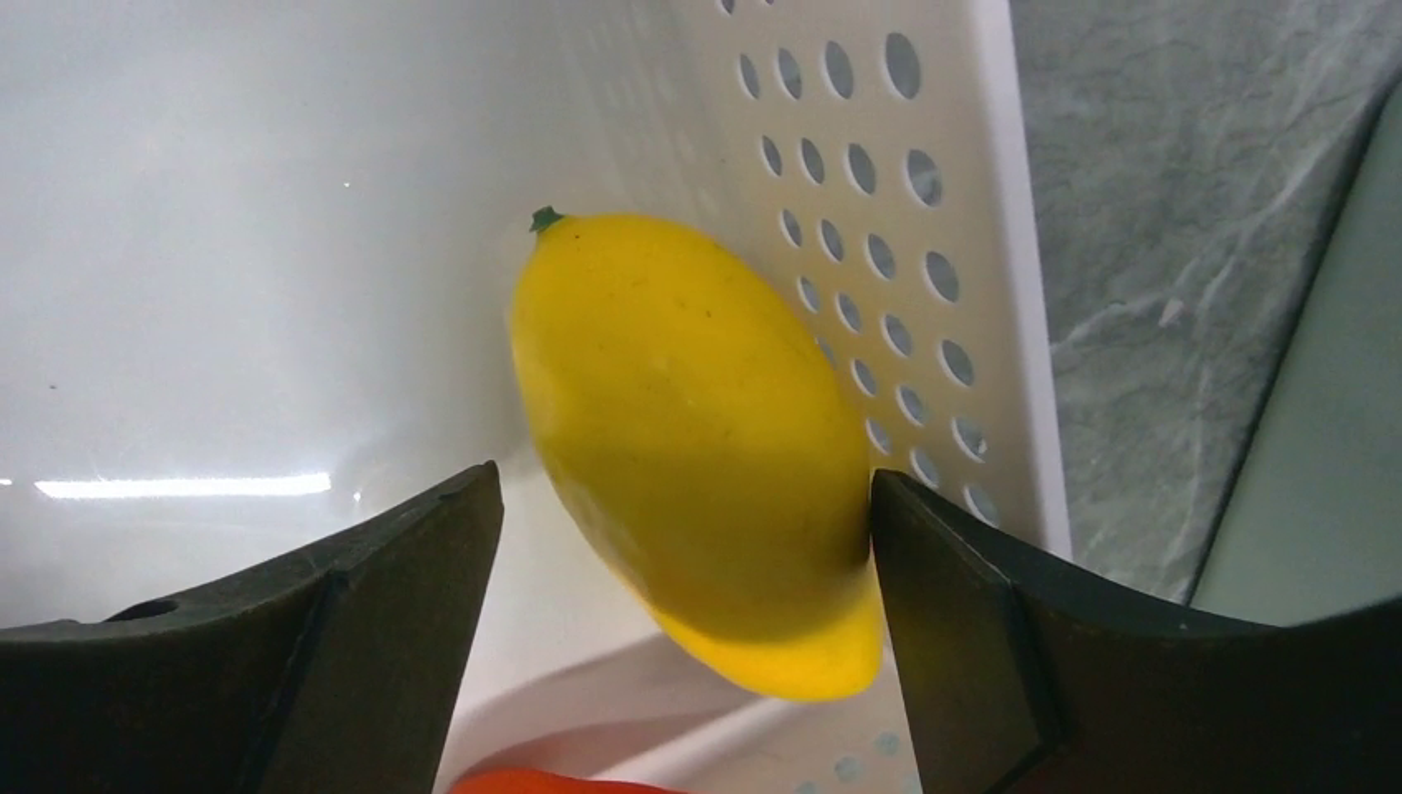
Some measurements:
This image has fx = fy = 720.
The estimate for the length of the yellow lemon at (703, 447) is 4.4 inches.
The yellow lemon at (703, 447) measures 2.1 inches across.
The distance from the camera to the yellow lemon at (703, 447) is 4.6 inches.
